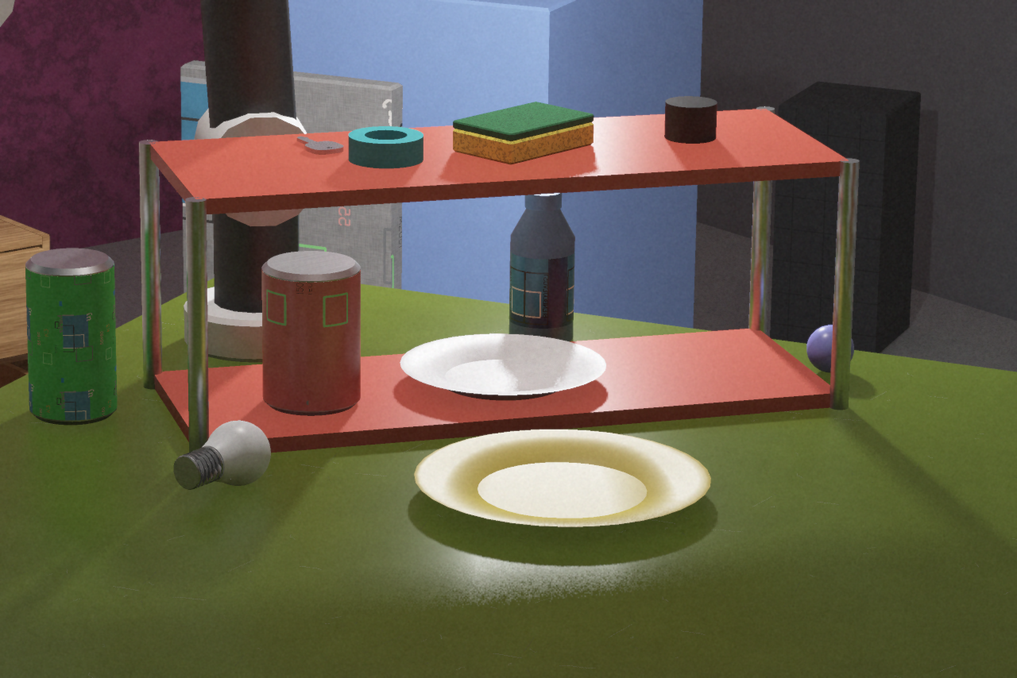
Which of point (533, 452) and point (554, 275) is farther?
point (554, 275)

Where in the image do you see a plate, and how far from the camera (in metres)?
(562,478), 2.444 metres

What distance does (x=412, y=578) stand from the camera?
7.410 feet

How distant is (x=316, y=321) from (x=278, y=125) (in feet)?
0.706

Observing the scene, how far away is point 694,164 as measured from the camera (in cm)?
255.0

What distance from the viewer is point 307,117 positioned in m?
4.149

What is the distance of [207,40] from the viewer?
2677mm

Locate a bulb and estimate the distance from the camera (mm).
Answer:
(226, 457), 2398 mm

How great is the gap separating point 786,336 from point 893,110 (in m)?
0.443

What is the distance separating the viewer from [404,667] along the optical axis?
211.1cm

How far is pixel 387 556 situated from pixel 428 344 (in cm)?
40.8

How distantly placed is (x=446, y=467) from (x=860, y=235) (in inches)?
137.05

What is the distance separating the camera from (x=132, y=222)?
6.583m

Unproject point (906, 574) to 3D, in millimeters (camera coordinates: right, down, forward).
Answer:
(267, 158, 2278)

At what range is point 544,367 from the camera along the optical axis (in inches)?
104.78

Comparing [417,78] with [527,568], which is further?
[417,78]

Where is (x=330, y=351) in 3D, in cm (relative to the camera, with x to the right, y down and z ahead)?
(-13.2, 0.9, 253.4)

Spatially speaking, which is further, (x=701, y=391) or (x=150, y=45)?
(x=150, y=45)

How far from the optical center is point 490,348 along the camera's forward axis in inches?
105.79
